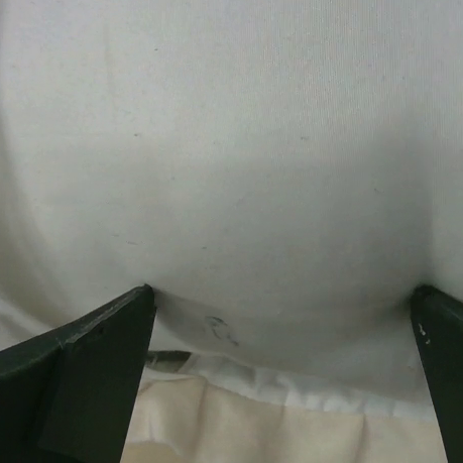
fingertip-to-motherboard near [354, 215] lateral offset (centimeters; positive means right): No motherboard visible
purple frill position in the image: Not found
